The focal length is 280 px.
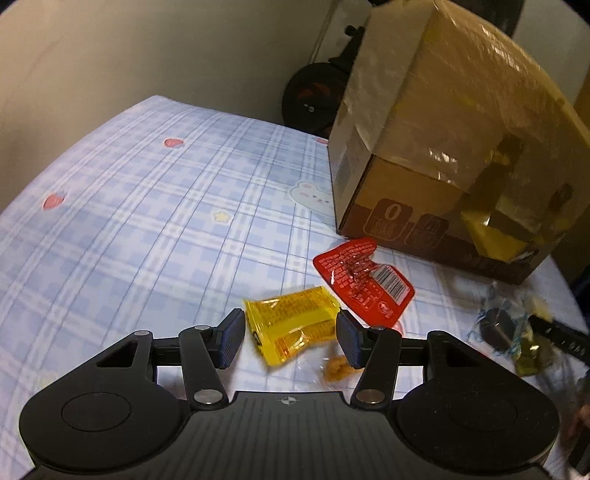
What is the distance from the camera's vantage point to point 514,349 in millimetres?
186

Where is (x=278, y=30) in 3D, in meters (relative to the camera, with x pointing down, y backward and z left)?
(-1.004, -0.983, 0.072)

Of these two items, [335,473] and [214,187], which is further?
[214,187]

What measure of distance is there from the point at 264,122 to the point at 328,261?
0.295 metres

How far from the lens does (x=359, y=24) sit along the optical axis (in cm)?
107.2

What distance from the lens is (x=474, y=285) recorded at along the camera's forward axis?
0.852 ft

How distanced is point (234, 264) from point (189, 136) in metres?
0.216

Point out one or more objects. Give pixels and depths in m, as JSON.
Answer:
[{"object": "blue checked tablecloth", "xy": [129, 222], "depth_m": 0.192}, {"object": "yellow snack packet", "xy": [295, 325], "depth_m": 0.161}, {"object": "red packet", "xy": [363, 283], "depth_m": 0.211}, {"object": "box", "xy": [443, 129], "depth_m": 0.165}]

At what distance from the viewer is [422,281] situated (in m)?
0.239

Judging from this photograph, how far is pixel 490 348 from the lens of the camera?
20.1 centimetres

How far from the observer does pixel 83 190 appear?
0.659 ft

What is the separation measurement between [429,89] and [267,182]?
7.17 inches

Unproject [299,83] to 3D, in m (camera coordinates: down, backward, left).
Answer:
(-0.776, -1.141, -0.029)

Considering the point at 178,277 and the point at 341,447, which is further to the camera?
the point at 178,277

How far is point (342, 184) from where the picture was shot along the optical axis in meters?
0.258

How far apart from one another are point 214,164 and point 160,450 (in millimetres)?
279

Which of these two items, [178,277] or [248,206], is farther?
[248,206]

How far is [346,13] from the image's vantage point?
1063mm
